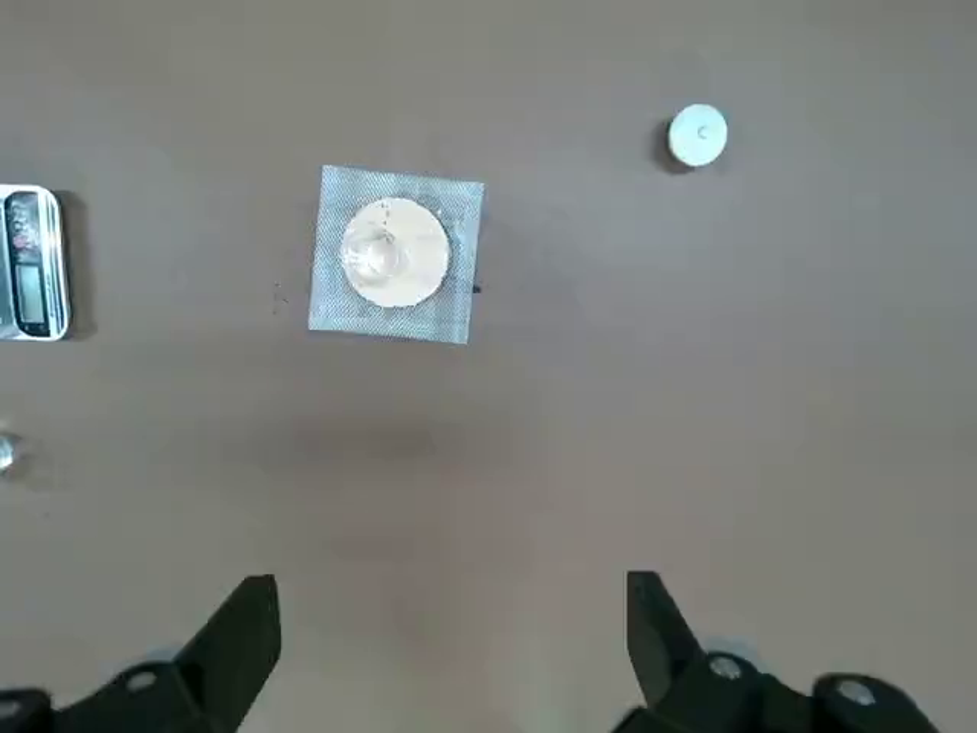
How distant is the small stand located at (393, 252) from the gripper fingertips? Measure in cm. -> 33.8 centimeters.
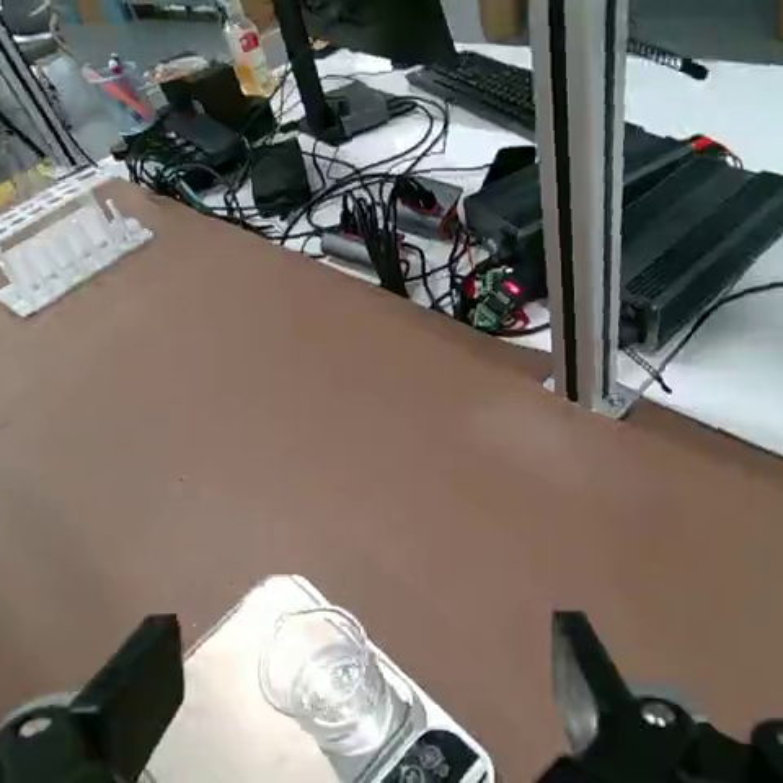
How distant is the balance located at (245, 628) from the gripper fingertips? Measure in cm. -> 29.6 centimeters.
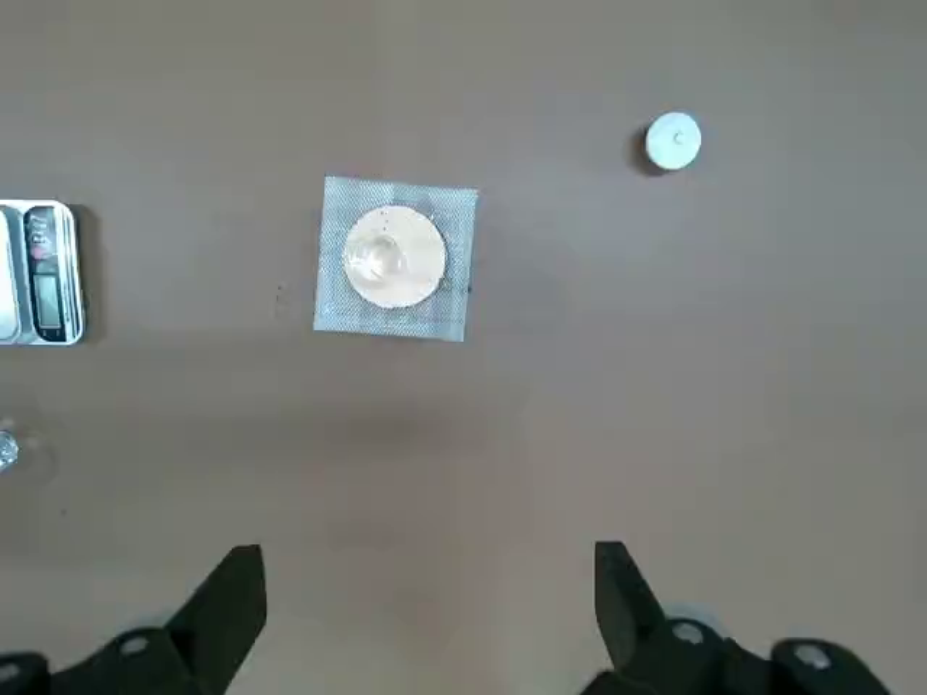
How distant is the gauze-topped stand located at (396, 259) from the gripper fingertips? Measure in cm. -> 33.2 centimeters.
